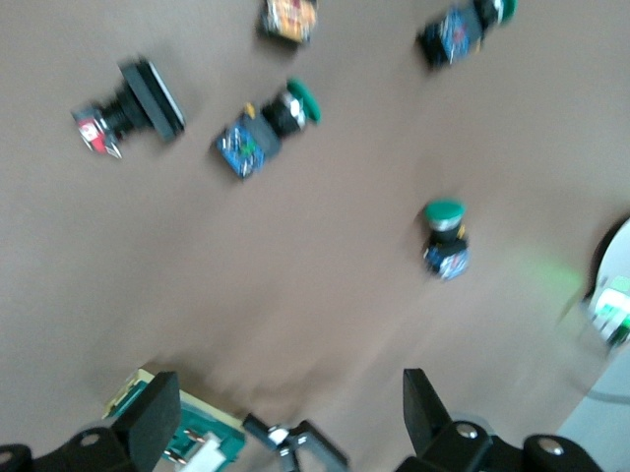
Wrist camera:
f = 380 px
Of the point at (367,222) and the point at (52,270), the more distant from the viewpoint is the point at (367,222).
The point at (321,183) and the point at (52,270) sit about 21 cm from each other.
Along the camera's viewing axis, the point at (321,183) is 33 cm out.
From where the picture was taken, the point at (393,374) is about 44 cm away.
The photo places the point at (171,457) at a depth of 31 cm.
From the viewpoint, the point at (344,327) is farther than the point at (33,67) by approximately 16 cm.
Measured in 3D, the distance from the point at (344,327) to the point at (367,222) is 11 cm.
